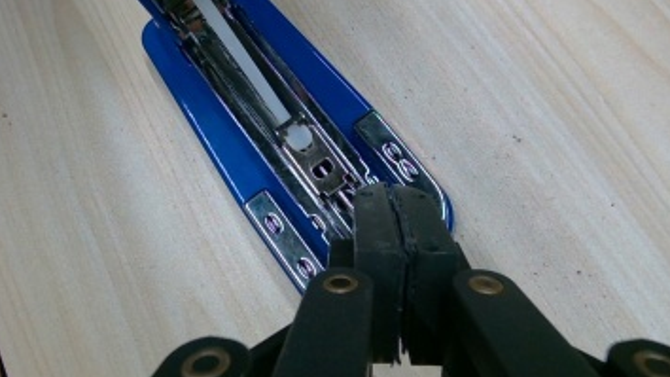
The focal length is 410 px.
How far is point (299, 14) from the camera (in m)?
0.16
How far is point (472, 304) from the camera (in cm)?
5.9
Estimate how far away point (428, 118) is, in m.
0.15
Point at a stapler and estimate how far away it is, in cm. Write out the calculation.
Position in the image: (299, 143)
Opposite edges: (206, 150), (330, 64)
Apparent size = √((330 − 206)² + (150 − 64)²) = 151 px
True size ≈ 5.3 cm
Depth = focal length × true size ÷ apparent size = 410 × 5.3 ÷ 151 = 14.4 cm
